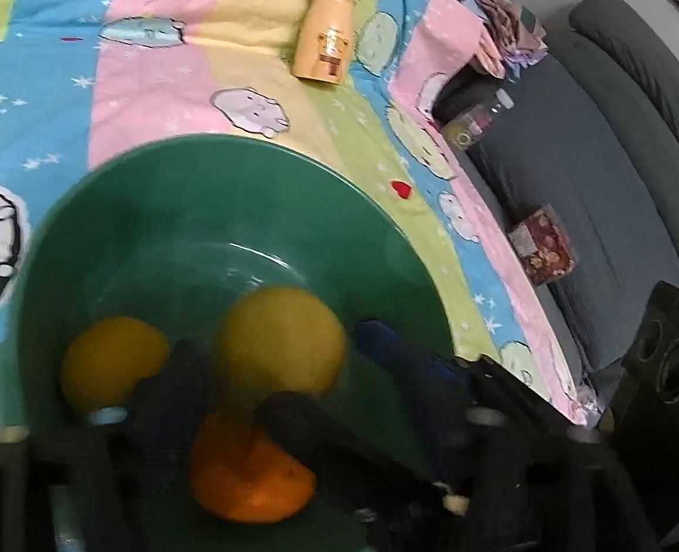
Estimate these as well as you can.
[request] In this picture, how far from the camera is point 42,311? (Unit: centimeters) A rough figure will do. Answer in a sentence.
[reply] Measured from the camera, point 42,311 is 10 cm away.
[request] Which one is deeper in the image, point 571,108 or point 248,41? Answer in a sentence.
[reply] Between point 248,41 and point 571,108, the object deeper in the scene is point 571,108.
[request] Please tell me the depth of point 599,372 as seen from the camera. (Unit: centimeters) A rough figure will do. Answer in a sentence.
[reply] Seen from the camera, point 599,372 lies at a depth of 60 cm.
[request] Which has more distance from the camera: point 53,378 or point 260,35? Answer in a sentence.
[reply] Out of point 260,35 and point 53,378, the one further from the camera is point 260,35.
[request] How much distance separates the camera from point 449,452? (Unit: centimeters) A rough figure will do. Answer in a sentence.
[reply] The camera sees point 449,452 at a depth of 7 cm.
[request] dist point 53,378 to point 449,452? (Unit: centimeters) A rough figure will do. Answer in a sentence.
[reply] Between point 53,378 and point 449,452, the distance is 14 cm.
